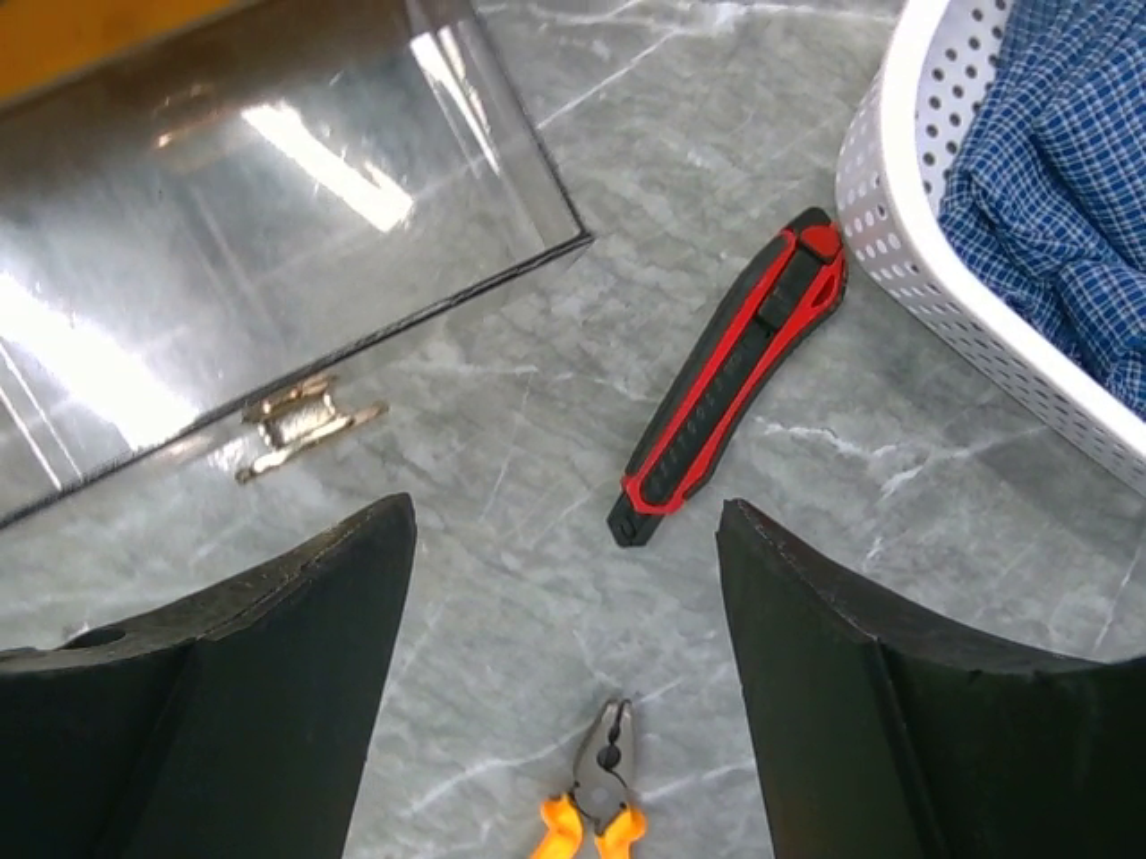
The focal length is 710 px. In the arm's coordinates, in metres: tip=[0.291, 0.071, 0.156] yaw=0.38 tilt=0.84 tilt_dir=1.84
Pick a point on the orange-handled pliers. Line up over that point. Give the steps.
Orange-handled pliers: pixel (600, 788)
Where the gripper would land: (531, 454)
Gap right in the picture ≈ 0.030 m
Gap up in the picture ≈ -0.141 m
Picture right, in the arm's axes = (cos(yaw), sin(yaw)) = (cos(0.38), sin(0.38)) = (0.929, 0.371)
Picture up, in the arm's axes = (-sin(yaw), cos(yaw)) = (-0.371, 0.929)
Move = gap right × picture right + gap up × picture up = 0.030 × (0.929, 0.371) + (-0.141) × (-0.371, 0.929) = (0.080, -0.120) m
New position = tip + move = (0.291, 0.071) + (0.080, -0.120) = (0.371, -0.049) m
Length of the move = √(0.080² + (-0.120)²) = 0.144 m
Lined up to begin with (within 0.02 m)? 0.144 ≥ 0.02, so no
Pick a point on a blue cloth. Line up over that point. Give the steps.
Blue cloth: pixel (1057, 197)
Where the gripper would land: (531, 454)
Gap right in the picture ≈ 0.219 m
Gap up in the picture ≈ 0.109 m
Picture right, in the arm's axes = (cos(yaw), sin(yaw)) = (cos(0.38), sin(0.38)) = (0.929, 0.371)
Picture up, in the arm's axes = (-sin(yaw), cos(yaw)) = (-0.371, 0.929)
Move = gap right × picture right + gap up × picture up = 0.219 × (0.929, 0.371) + 0.109 × (-0.371, 0.929) = (0.163, 0.183) m
New position = tip + move = (0.291, 0.071) + (0.163, 0.183) = (0.454, 0.254) m
Length of the move = √(0.163² + 0.183²) = 0.245 m
Lined up to begin with (within 0.02 m)? 0.245 ≥ 0.02, so no
